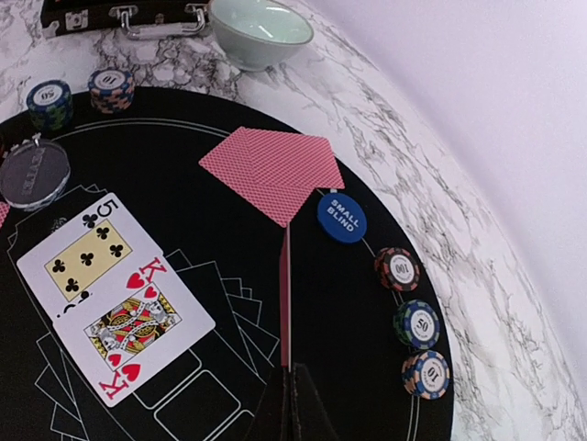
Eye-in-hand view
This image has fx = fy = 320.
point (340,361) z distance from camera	21.0 cm.
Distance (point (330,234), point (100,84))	23.3 cm.
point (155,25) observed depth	32.2 cm.
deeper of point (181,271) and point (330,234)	Point (330,234).
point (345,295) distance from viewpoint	23.8 cm.
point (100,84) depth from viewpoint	21.9 cm.
